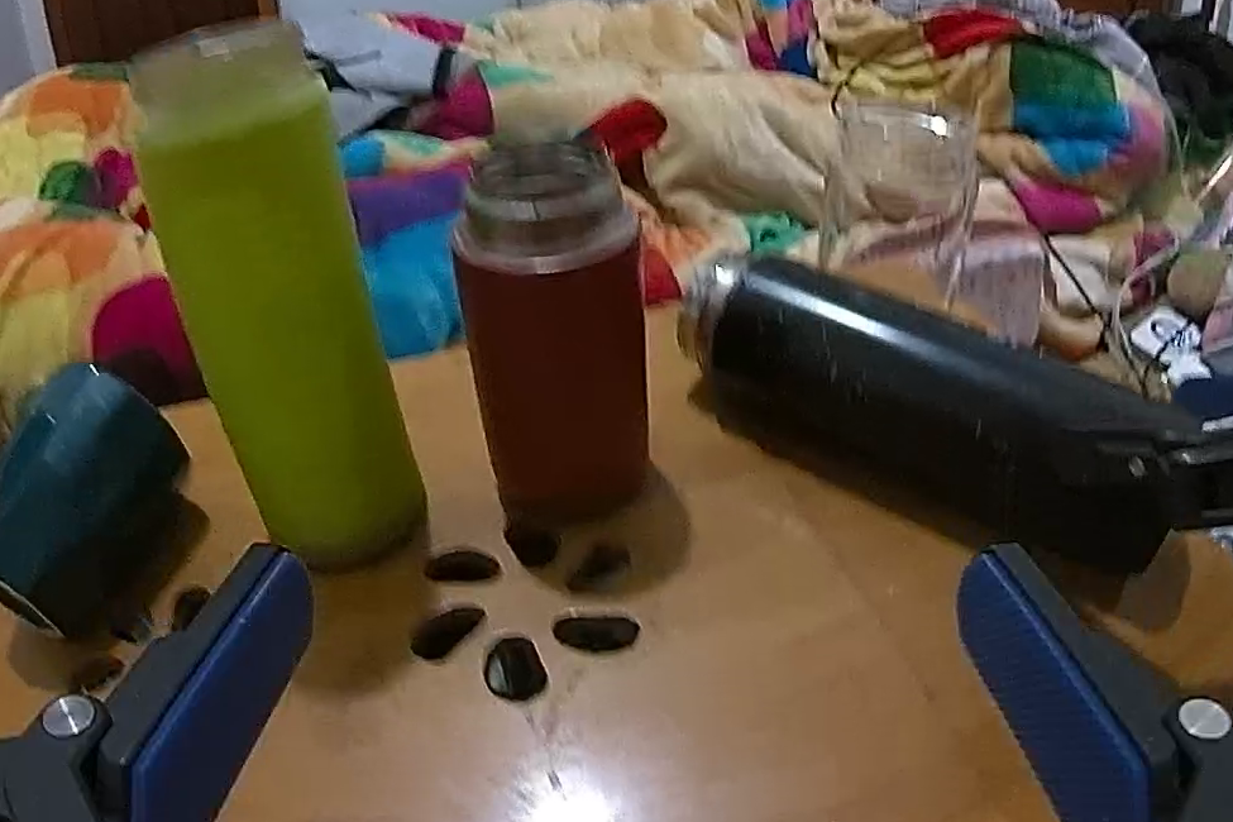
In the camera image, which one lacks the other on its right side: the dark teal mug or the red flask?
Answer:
The red flask
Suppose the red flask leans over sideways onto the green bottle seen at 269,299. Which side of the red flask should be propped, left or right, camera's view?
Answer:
Left
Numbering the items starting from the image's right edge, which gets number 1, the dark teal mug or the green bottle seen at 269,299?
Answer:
The green bottle
